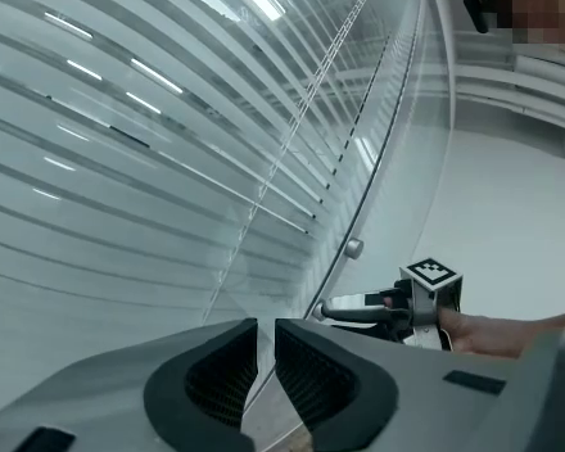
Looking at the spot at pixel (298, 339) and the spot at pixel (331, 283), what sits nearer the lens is the spot at pixel (298, 339).
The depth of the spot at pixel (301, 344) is 78 mm.
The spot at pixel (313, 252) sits 293 mm from the camera.
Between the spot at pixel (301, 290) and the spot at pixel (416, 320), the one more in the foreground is the spot at pixel (416, 320).
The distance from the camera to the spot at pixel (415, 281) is 215 mm.
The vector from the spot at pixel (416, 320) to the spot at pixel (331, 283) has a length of 138 mm.
